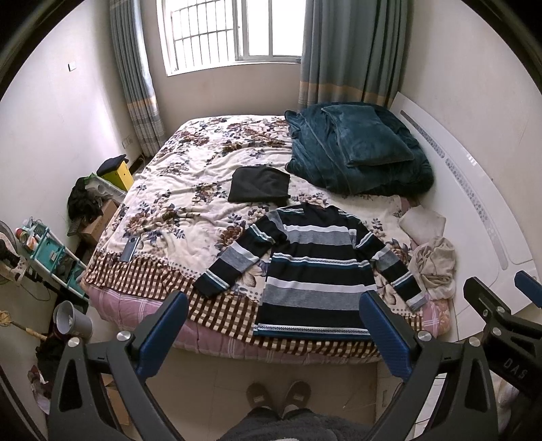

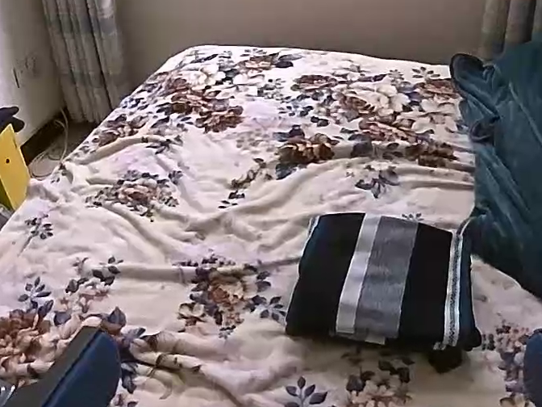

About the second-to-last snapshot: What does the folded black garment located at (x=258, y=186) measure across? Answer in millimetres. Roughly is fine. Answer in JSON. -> {"estimate_mm": 281}
